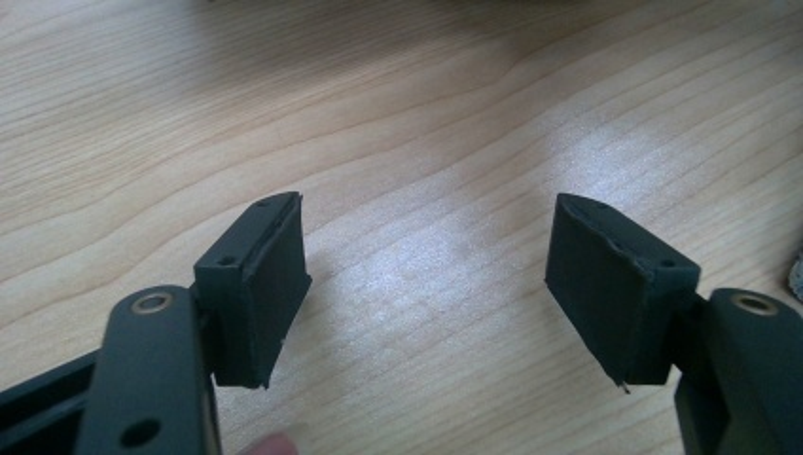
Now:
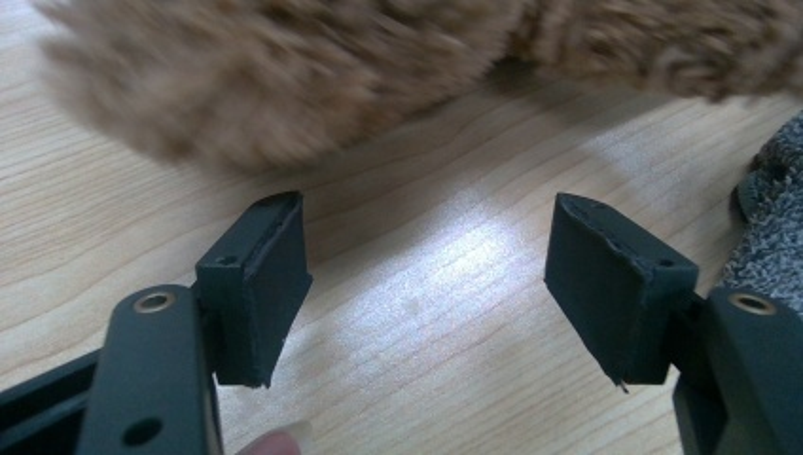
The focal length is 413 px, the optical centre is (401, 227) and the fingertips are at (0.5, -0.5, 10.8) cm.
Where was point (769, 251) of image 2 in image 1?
out of view
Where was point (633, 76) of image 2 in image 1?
out of view
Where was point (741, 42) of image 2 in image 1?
out of view
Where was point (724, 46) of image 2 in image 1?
out of view
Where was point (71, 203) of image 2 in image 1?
[100, 141]
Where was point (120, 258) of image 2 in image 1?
[151, 197]
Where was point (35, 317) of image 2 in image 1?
[67, 254]
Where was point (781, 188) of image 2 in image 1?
out of view
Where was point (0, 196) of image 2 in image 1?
[29, 133]
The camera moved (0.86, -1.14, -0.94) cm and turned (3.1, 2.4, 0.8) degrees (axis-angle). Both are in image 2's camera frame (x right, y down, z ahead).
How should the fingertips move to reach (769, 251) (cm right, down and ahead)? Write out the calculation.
In image 1: out of view, so can't triangulate
Depth by eye ≈ 12.0 cm
Right of the camera = (x - centre x) · depth / focal length = (769 - 401) · 12.0 / 413 = 10.7 cm
Down from the camera = (y - centre y) · depth / focal length = (251 - 227) · 12.0 / 413 = 0.7 cm
From the fingertips = (right, down, depth) - fingertips = (10.7, 0.7, 12.0) - (0.5, -0.5, 10.8) = (10.2, 1.2, 1.2) cm
Is that point where the fingertips would close? no
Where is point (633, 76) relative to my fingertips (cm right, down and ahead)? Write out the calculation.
In image 1: out of view, so can't triangulate
Depth by eye ≈ 12.8 cm
Right of the camera = (x - centre x) · depth / focal length = (633 - 401) · 12.8 / 413 = 7.2 cm
Down from the camera = (y - centre y) · depth / focal length = (76 - 227) · 12.8 / 413 = -4.7 cm
From the fingertips = (right, down, depth) - fingertips = (7.2, -4.7, 12.8) - (0.5, -0.5, 10.8) = (6.7, -4.2, 2.0) cm
Is that point where the fingertips would close? no
